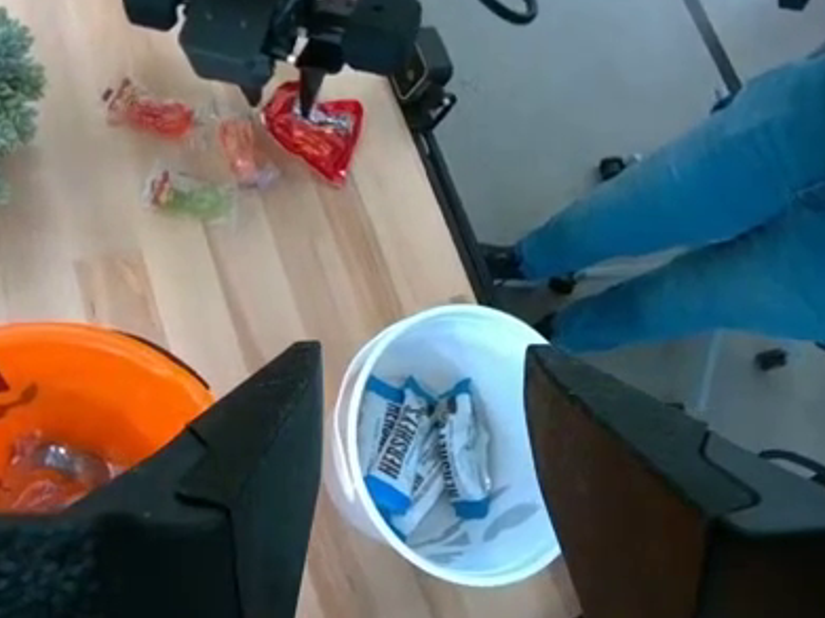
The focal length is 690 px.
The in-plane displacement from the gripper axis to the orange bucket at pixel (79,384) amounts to 15cm to the left and 12cm down.
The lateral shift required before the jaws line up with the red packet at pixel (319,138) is 5cm to the left.
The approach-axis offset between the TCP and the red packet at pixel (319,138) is 41cm.
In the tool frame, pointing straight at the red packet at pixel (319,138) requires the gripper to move down.
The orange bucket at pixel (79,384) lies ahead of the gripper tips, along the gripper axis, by 19cm.
